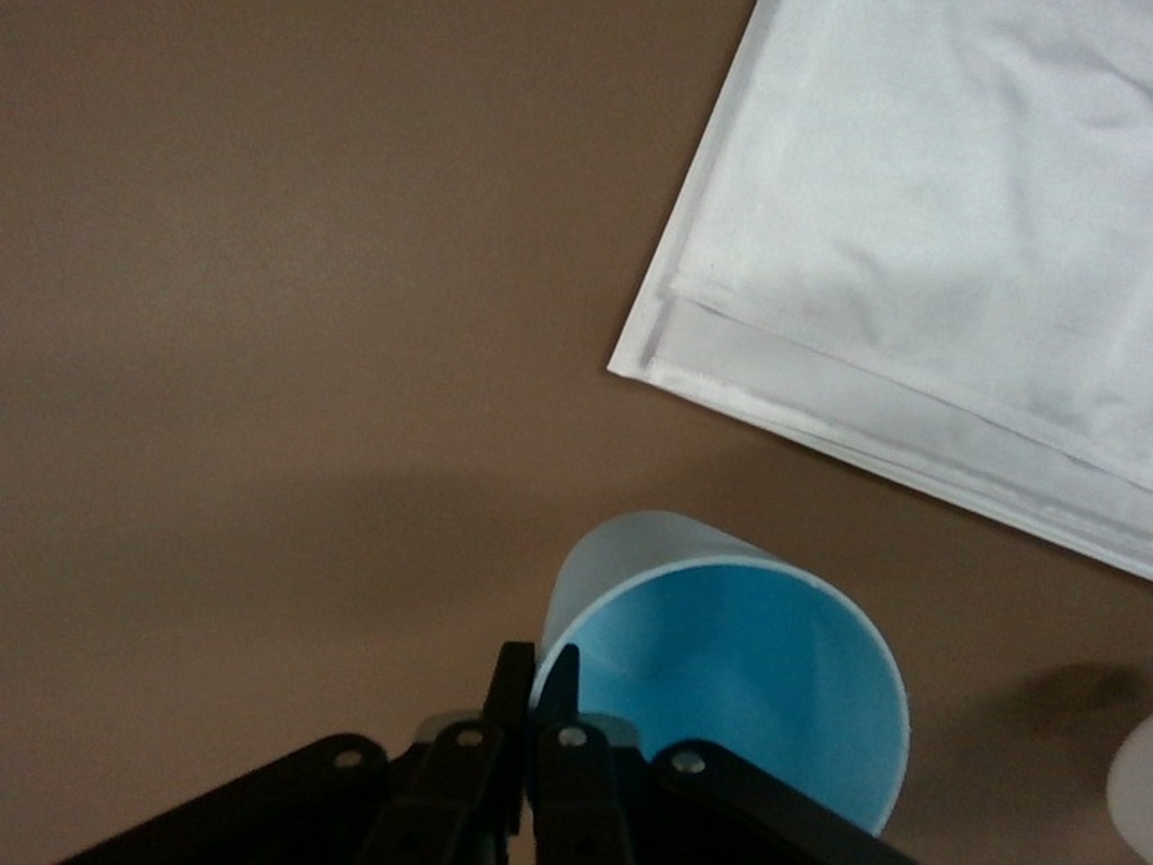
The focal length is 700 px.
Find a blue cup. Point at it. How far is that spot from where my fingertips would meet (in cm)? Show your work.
Where the fingertips would meet: pixel (538, 704), depth ≈ 16.4 cm
Blue cup: pixel (707, 638), depth ≈ 20.7 cm
Ahead = object depth - fingertip depth = 20.7 - 16.4 = 4.3 cm
Right of the fingertips ≈ 4.7 cm
Down from the fingertips ≈ -0.3 cm
Total distance = √(ahead² + right² + down²) = √(4.3² + 4.7² + (-0.3)²) = 6.4 cm
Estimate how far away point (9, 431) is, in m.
0.303
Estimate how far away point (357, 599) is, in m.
0.326
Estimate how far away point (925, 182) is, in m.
0.295
